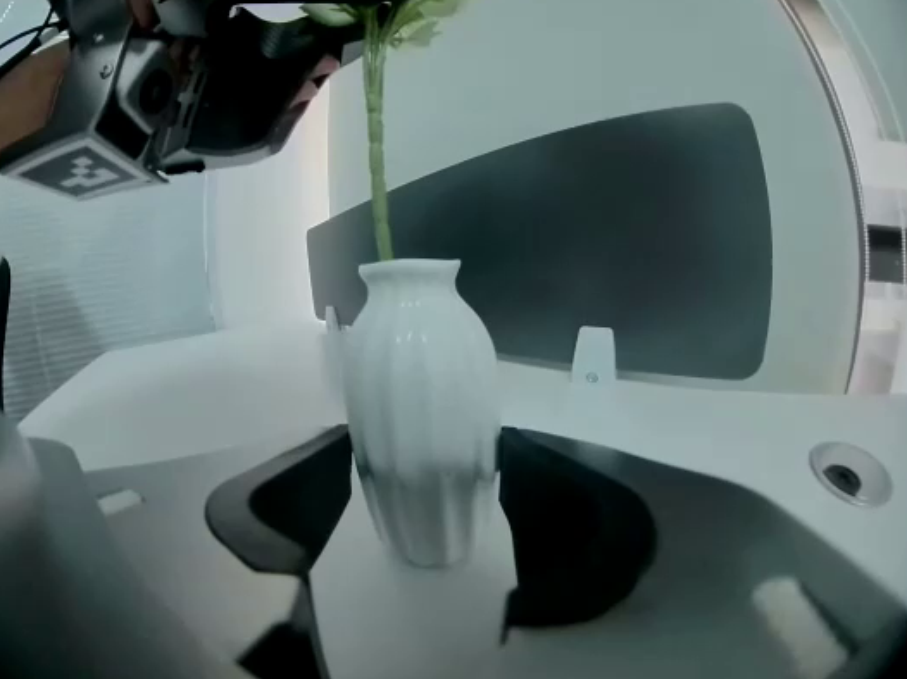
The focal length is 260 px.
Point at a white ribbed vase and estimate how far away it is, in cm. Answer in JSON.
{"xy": [421, 385], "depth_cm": 7.5}
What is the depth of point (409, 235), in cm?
37.3
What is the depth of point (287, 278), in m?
0.784
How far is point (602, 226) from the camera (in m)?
0.207
